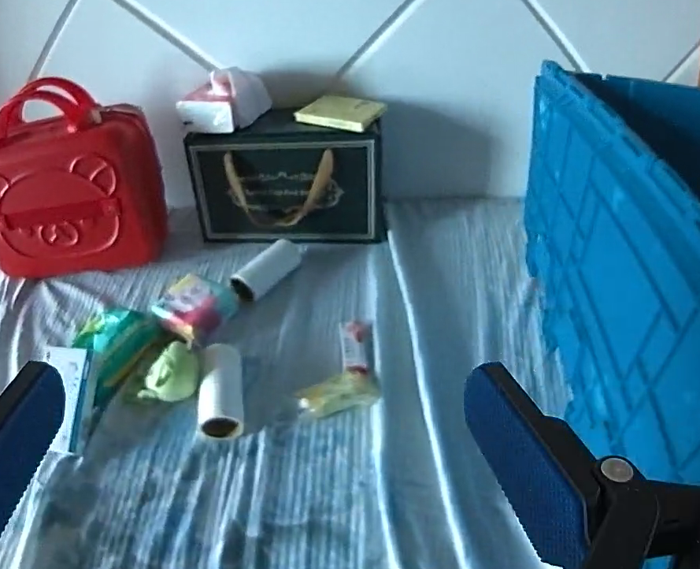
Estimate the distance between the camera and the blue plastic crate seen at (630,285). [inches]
About 11.5 inches from the camera.

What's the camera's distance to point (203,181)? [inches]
26.4 inches.

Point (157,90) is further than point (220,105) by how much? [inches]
4.0 inches more distance.

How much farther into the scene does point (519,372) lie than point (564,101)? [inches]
The gap is 5.0 inches.

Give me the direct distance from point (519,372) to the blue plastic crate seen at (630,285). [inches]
Estimated: 10.5 inches.

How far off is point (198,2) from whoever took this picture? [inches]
The depth is 24.2 inches.

